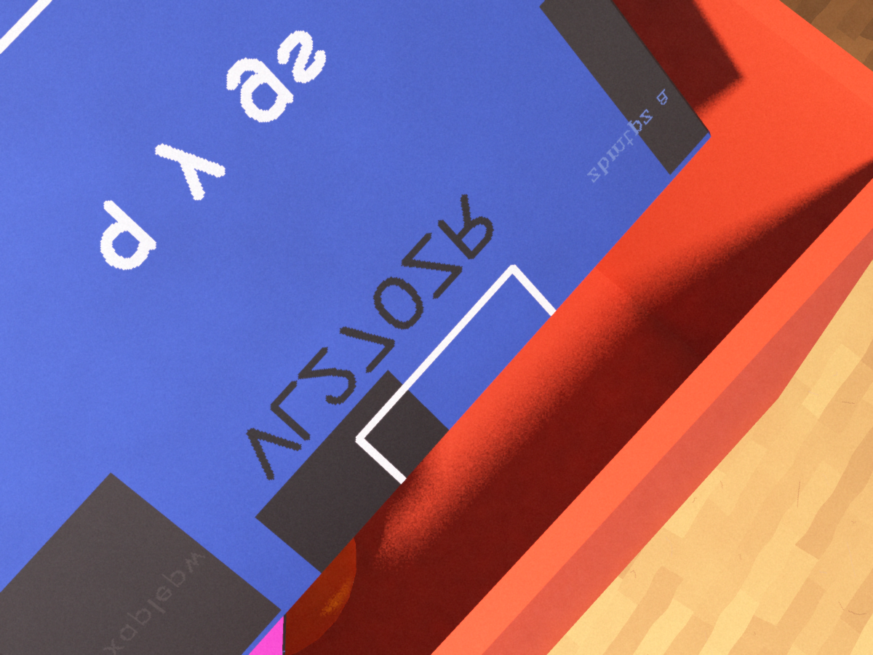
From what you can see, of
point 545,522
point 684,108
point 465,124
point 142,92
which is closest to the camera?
point 142,92

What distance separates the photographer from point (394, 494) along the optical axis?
0.60 m

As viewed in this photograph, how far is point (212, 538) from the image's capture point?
0.37 metres

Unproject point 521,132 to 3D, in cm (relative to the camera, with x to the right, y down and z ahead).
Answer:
(2.0, -4.6, 37.5)

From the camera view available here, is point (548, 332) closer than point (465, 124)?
No

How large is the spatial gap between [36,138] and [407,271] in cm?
9.2

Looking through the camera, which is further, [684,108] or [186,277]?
[684,108]

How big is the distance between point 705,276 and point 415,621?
162mm

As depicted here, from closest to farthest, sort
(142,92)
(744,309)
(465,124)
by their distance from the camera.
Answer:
(142,92) → (465,124) → (744,309)

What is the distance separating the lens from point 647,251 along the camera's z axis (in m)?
0.58

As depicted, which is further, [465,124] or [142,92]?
[465,124]

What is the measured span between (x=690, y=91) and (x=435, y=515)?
0.20 m

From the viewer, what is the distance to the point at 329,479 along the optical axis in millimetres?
379

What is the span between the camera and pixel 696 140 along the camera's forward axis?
0.40 m

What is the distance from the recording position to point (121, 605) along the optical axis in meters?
0.36

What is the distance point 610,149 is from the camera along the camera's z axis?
0.39 meters

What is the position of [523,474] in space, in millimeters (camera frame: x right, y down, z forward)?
(33, 55, 600)

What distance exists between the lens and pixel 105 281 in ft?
1.11

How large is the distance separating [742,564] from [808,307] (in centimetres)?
20.1

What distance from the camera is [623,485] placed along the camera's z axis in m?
0.38

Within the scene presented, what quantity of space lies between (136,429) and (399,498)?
0.25 metres

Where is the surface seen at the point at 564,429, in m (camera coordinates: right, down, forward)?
(0.049, 0.038, 0.606)

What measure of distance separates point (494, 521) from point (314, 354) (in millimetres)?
241
